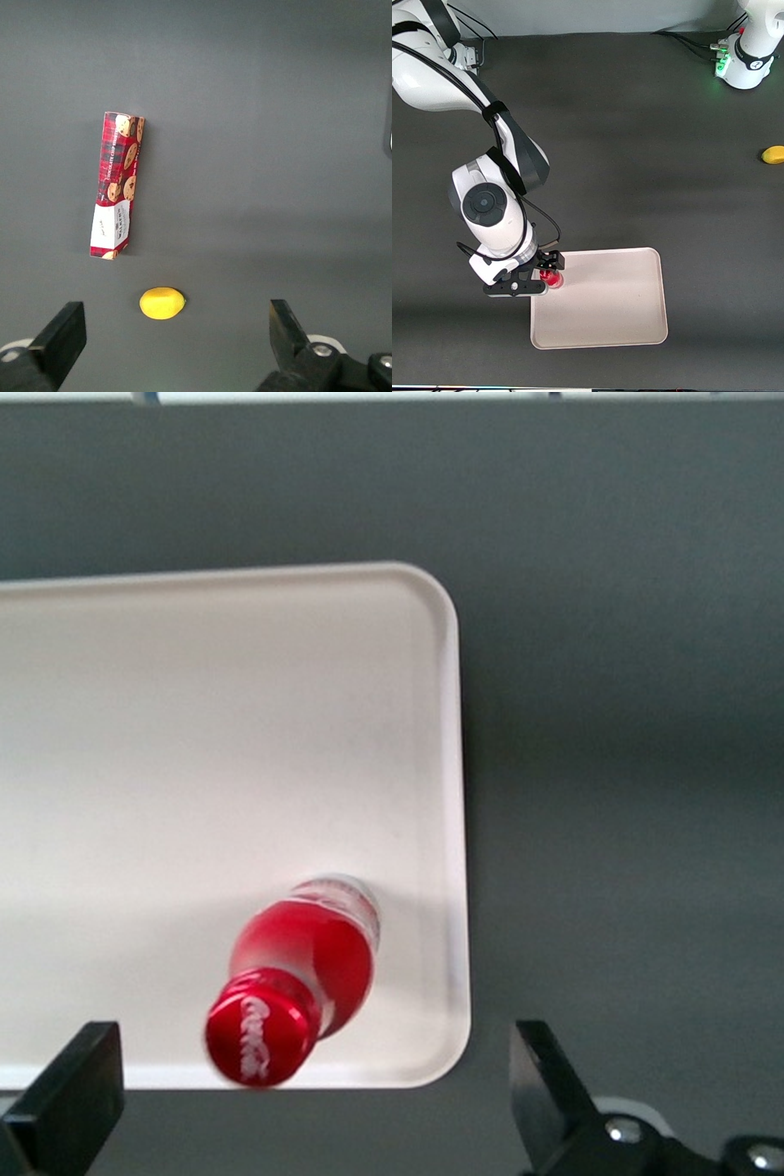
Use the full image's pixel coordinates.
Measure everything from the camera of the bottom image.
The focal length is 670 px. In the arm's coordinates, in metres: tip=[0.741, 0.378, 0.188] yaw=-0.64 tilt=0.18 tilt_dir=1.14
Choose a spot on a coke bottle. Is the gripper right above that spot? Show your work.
Coke bottle: pixel (298, 980)
Spot straight below the gripper: (329, 980)
Gap right in the picture ~ -0.008 m
Gap up in the picture ~ 0.003 m
Picture right, in the arm's axes = (cos(yaw), sin(yaw)) = (cos(-0.64), sin(-0.64)) = (0.802, -0.597)
Picture up, in the arm's axes = (-sin(yaw), cos(yaw)) = (0.597, 0.802)
Move = gap right * picture right + gap up * picture up = -0.008 * (0.802, -0.597) + 0.003 * (0.597, 0.802) = (-0.005, 0.007) m
New position = tip + move = (0.741, 0.378) + (-0.005, 0.007) = (0.736, 0.385) m
Distance to move = sqrt((-0.005)**2 + 0.007**2) = 0.009 m
Lined up (within 0.02 m)? 0.009 < 0.02, so yes
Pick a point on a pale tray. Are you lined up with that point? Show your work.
Pale tray: pixel (52, 769)
Spot straight below the gripper: (329, 980)
Gap right in the picture ~ -0.160 m
Gap up in the picture ~ 0.084 m
Picture right, in the arm's axes = (cos(yaw), sin(yaw)) = (cos(-0.64), sin(-0.64)) = (0.802, -0.597)
Picture up, in the arm's axes = (-sin(yaw), cos(yaw)) = (0.597, 0.802)
Move = gap right * picture right + gap up * picture up = -0.160 * (0.802, -0.597) + 0.084 * (0.597, 0.802) = (-0.078, 0.163) m
New position = tip + move = (0.741, 0.378) + (-0.078, 0.163) = (0.663, 0.541) m
Distance to move = sqrt((-0.078)**2 + 0.163**2) = 0.181 m
Lined up (within 0.02 m)? 0.181 >= 0.02, so no
